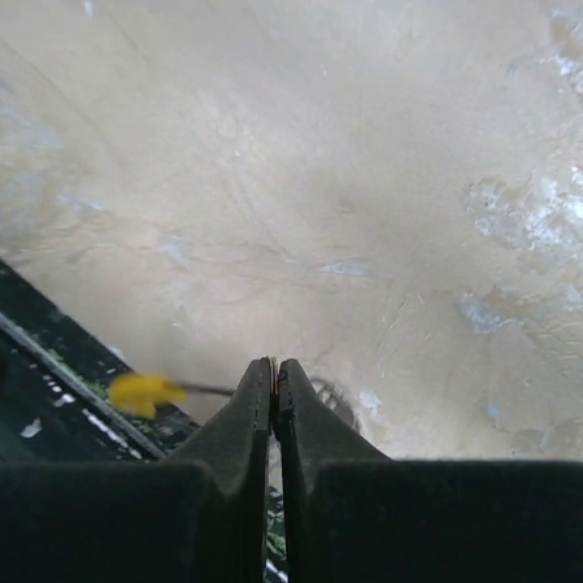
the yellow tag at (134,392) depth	294 mm.
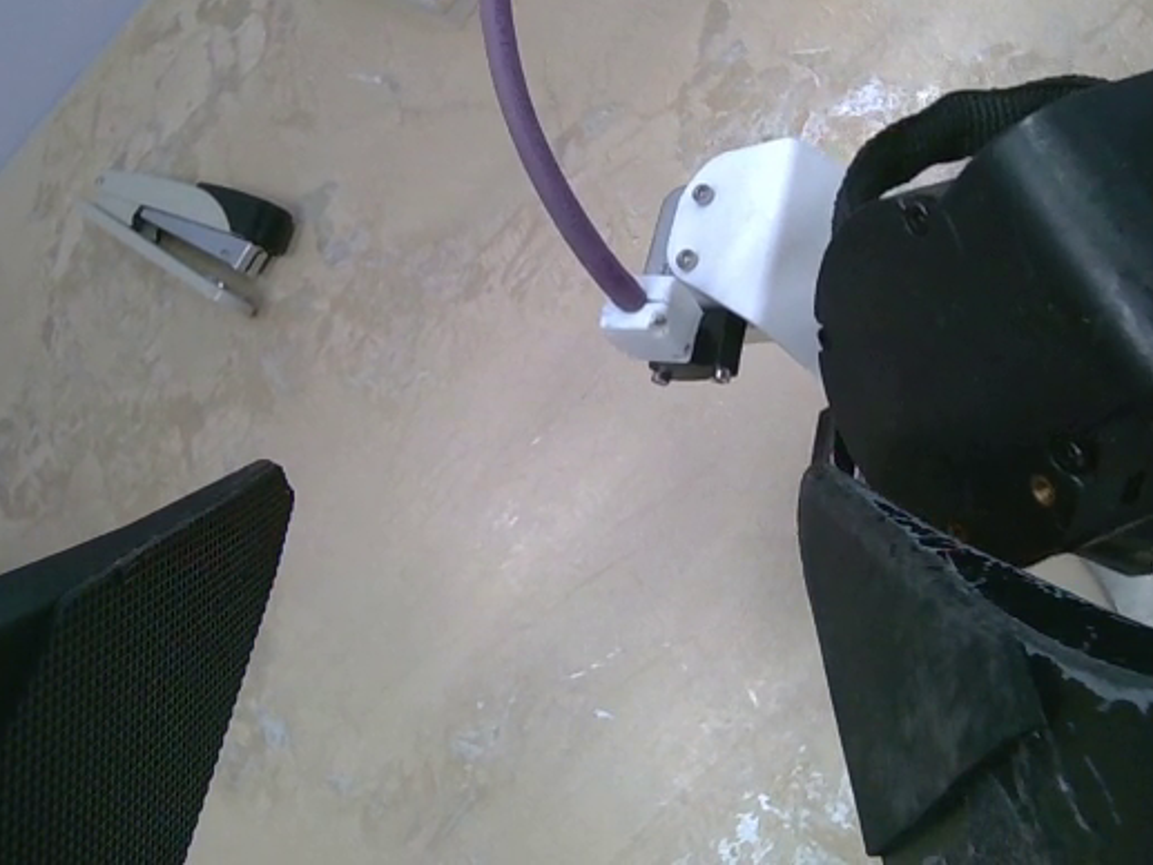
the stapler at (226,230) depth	483 mm.
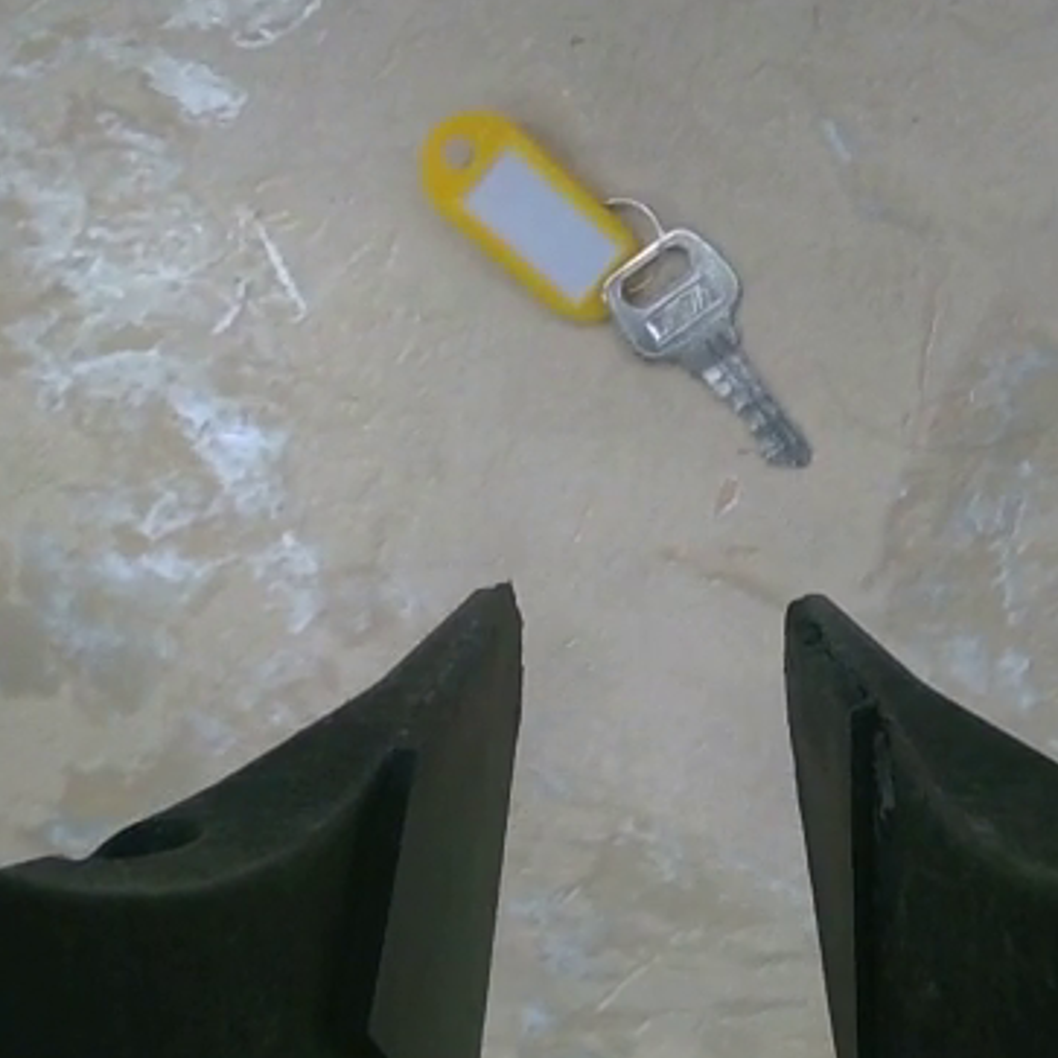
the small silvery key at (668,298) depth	228 mm.
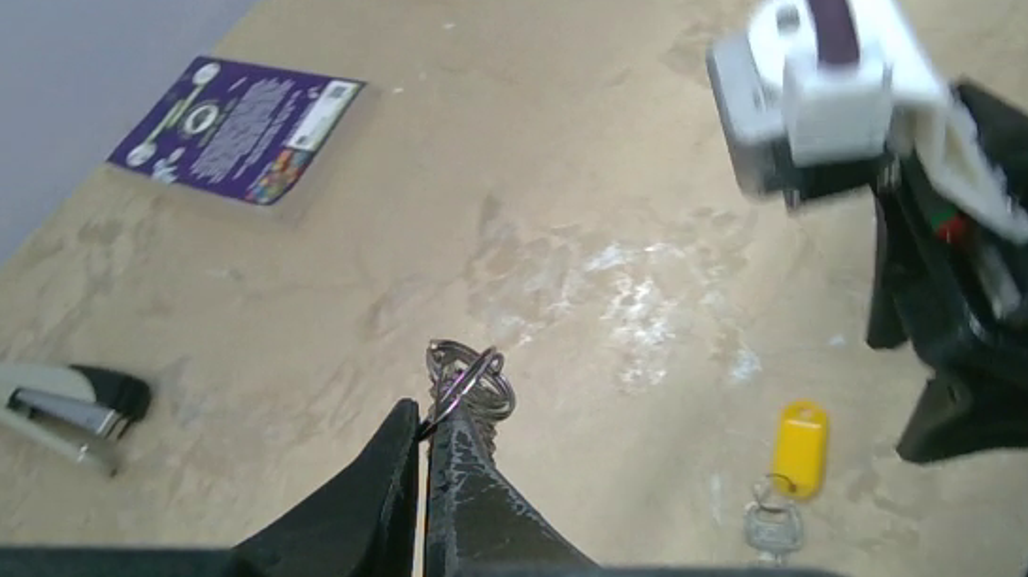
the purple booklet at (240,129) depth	577 mm.
